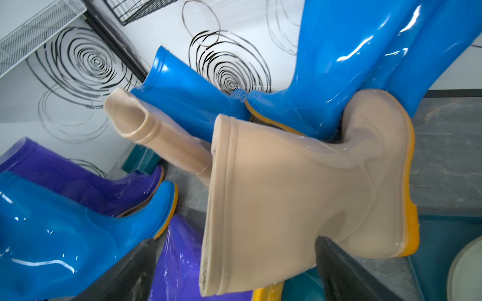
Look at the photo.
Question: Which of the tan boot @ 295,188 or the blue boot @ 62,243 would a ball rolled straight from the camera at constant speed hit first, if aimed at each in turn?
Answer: the tan boot

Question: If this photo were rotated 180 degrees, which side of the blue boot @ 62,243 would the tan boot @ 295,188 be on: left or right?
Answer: left

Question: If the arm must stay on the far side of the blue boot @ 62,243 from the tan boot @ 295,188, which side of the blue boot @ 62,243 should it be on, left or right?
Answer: left

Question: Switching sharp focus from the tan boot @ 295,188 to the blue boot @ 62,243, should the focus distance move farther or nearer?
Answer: farther

